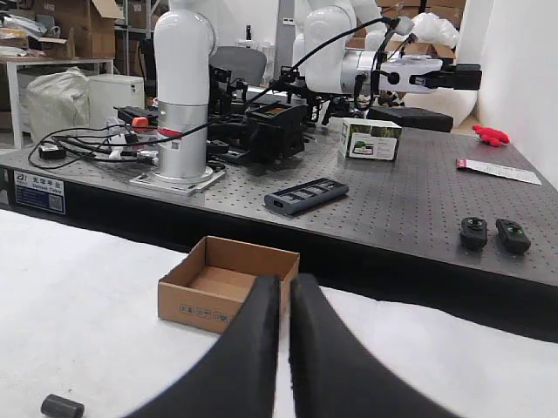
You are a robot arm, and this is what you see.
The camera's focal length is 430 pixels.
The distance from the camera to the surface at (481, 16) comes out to 218.5 cm.
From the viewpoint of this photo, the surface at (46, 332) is 49.8 cm away.
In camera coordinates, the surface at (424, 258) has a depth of 64.9 cm.
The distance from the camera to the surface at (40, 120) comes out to 292.2 cm.
